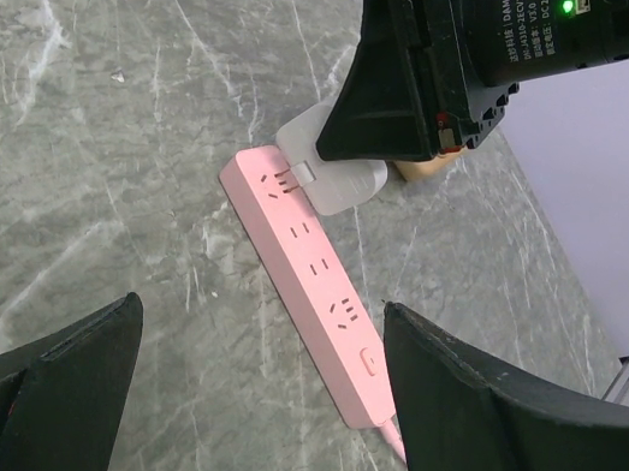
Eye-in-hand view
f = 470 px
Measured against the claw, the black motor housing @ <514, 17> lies right.
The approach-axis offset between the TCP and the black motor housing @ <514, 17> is 4.0 inches.
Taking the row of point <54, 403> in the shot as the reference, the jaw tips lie above it.
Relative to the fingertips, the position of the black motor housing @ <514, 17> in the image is higher.
